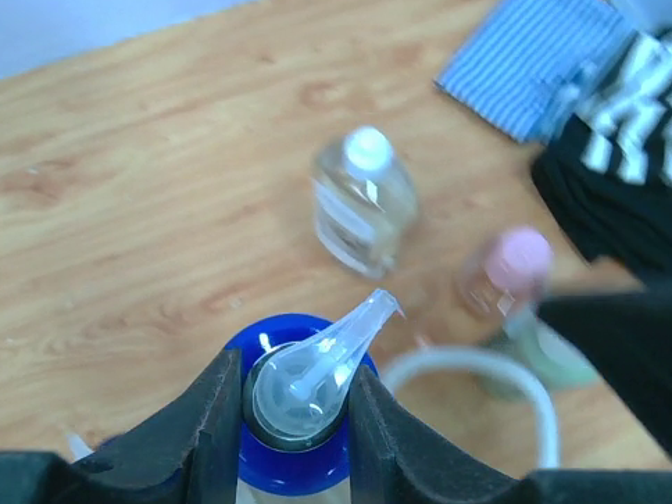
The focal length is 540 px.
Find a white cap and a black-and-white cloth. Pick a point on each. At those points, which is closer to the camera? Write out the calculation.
White cap: at (367, 147), depth ≈ 36.3 cm
Black-and-white cloth: at (660, 114), depth ≈ 50.7 cm
Comparison: 36.3 < 50.7
Answer: white cap
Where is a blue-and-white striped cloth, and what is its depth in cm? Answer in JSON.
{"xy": [551, 36], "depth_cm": 58.4}
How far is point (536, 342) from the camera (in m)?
0.378
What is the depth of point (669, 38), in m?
0.575
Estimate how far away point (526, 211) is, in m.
0.551
